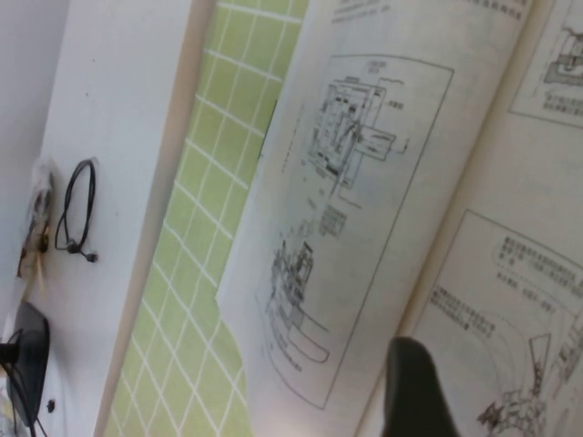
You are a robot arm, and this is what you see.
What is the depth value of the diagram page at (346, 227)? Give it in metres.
It's roughly 0.238 m from the lens.
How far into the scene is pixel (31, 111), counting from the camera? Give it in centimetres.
It's about 107.1 cm away.
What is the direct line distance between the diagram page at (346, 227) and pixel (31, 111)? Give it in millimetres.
1009 mm or so.
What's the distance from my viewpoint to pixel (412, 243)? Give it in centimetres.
Around 22.2 cm.
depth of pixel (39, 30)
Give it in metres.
About 1.020 m from the camera.
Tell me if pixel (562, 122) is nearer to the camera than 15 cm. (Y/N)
N
